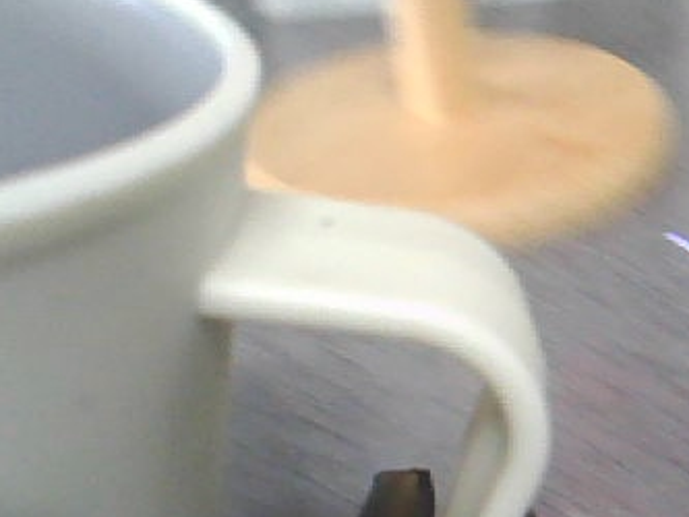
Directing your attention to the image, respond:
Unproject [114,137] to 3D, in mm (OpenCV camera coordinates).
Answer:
(-22, -12, 103)

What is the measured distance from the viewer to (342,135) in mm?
310

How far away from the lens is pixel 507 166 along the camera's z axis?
27.8cm

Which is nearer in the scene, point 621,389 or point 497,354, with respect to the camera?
point 497,354

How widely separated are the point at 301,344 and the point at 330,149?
84 millimetres

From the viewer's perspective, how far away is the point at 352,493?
192mm

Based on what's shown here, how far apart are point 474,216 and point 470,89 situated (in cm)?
6.4

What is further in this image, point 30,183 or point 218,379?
point 218,379

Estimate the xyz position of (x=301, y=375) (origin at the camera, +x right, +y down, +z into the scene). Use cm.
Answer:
(-1.0, 2.6, 22.7)

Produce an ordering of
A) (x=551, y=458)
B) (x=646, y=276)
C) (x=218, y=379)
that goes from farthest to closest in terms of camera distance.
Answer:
(x=646, y=276)
(x=551, y=458)
(x=218, y=379)

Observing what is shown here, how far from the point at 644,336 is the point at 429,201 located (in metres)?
0.072

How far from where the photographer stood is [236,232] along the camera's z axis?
8.0 centimetres

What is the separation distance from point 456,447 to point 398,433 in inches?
0.53

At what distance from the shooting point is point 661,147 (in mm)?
282

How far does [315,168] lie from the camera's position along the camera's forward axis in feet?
0.964

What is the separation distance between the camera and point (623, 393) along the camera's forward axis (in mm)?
204

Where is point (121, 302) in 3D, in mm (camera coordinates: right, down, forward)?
(-15, 3, 70)

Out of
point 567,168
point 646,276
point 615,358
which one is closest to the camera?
point 615,358

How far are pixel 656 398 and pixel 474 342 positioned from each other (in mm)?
142

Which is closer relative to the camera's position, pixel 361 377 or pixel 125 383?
pixel 125 383

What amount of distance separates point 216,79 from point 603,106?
9.24 inches

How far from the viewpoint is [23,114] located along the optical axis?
4.22 inches

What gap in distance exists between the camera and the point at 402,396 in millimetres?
215
